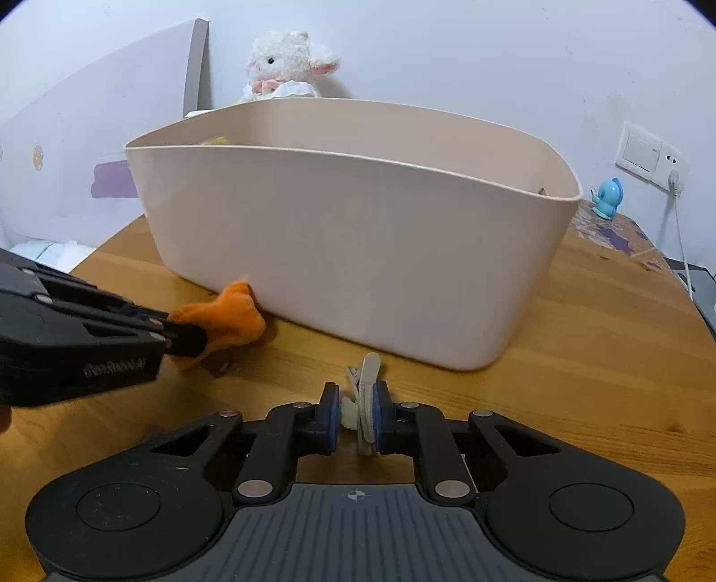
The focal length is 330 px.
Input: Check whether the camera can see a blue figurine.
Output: Yes.
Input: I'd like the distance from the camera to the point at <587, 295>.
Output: 10.4 inches.
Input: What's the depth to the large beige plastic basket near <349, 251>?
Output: 6.0 inches.
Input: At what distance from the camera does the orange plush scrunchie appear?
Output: 7.2 inches.
